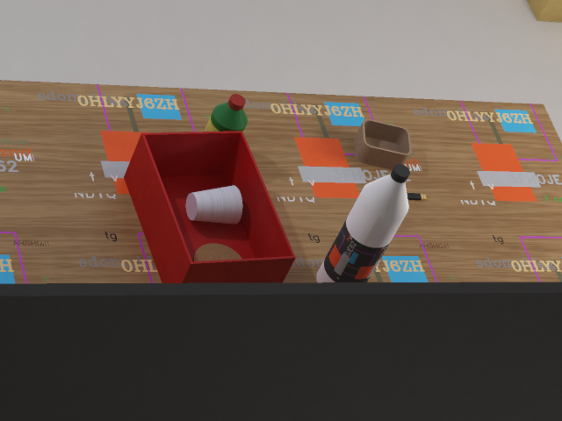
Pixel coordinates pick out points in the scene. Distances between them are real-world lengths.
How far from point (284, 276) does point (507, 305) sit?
2.127 feet

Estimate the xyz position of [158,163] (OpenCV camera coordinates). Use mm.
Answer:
(-224, -86, 3310)

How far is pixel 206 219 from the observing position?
3.269 m

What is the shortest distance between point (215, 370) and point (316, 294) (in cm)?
19.7

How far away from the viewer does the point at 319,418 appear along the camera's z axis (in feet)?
8.977

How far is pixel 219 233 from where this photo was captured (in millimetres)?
3297

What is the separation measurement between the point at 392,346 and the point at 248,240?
72.9 cm

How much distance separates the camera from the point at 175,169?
3340 millimetres

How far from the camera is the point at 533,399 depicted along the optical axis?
2.865 meters

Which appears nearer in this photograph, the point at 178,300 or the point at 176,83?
the point at 178,300

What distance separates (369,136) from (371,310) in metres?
1.103

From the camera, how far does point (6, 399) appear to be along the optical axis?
8.121ft

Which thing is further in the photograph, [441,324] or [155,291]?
[441,324]

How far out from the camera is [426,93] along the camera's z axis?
4.737 metres

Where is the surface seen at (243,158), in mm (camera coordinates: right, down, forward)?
(-68, -95, 3313)

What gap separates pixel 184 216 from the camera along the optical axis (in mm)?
3298

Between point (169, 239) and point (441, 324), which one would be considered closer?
point (441, 324)
